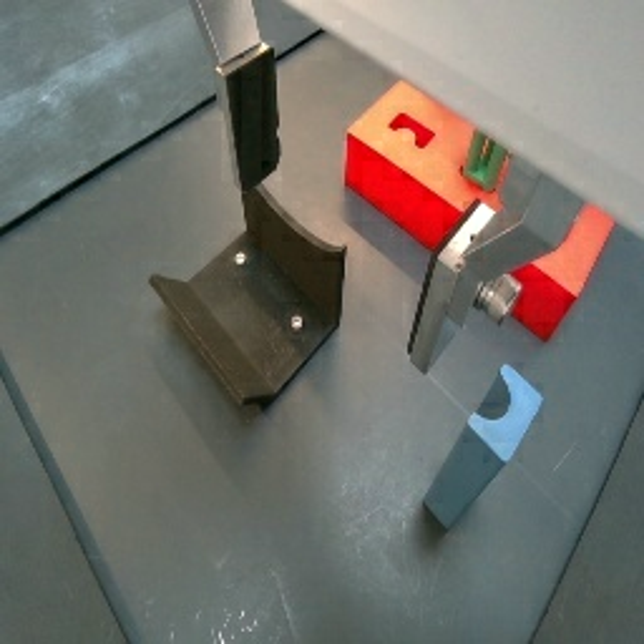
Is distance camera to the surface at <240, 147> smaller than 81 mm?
No.
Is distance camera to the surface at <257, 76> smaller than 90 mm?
No.
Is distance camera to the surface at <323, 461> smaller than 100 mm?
No.
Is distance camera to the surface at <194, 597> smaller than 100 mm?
No.
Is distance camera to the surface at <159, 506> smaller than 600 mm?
Yes.
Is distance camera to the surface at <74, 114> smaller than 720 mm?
Yes.
